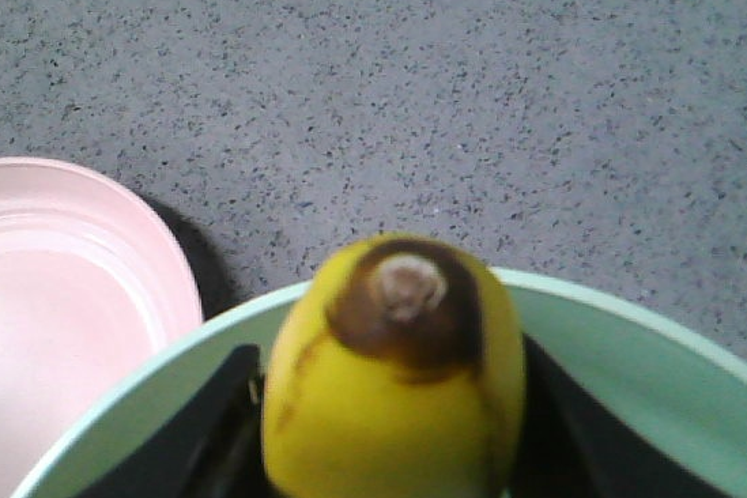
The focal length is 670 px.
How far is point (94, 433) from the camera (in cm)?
14.7
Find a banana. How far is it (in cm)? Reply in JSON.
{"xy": [395, 391], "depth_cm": 7.7}
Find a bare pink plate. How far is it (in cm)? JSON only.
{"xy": [68, 282], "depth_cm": 27.0}
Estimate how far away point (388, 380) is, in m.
0.077
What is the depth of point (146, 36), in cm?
33.4
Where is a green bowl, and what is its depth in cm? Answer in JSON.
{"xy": [679, 391], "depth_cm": 14.7}
